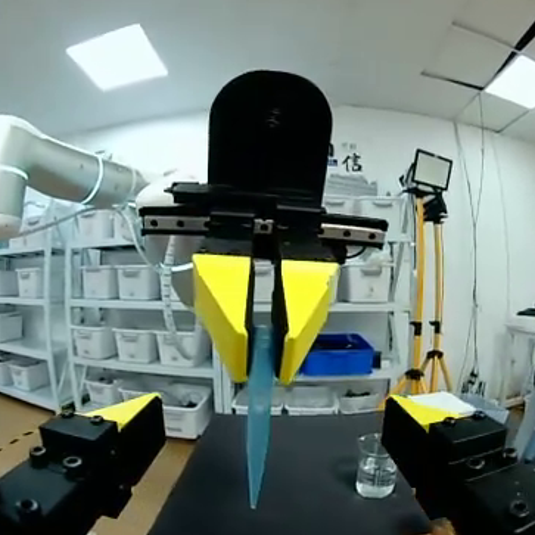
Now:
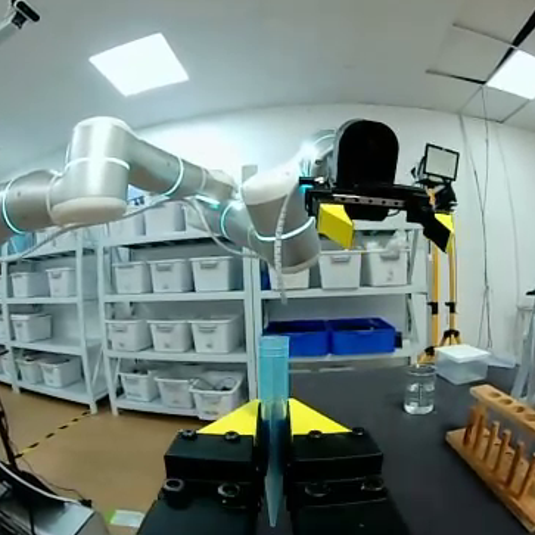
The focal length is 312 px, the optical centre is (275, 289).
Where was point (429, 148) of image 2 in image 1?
[420, 154]
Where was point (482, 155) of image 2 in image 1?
[477, 165]
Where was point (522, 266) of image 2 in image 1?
[513, 283]
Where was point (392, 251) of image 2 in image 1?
[374, 265]
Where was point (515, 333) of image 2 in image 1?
[503, 351]
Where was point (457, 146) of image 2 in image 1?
[450, 154]
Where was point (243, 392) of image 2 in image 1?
[209, 409]
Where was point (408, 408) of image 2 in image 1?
[361, 488]
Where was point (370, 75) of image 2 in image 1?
[361, 76]
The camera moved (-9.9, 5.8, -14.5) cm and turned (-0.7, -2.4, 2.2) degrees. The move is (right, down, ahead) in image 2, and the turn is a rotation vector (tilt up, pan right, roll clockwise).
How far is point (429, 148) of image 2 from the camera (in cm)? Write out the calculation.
In image 1: (420, 154)
Lens distortion: too large to triangulate
Estimated depth ≈ 156.7 cm
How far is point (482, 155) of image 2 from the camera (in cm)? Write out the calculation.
In image 1: (477, 165)
Lens distortion: too large to triangulate
Estimated depth ≈ 231.2 cm
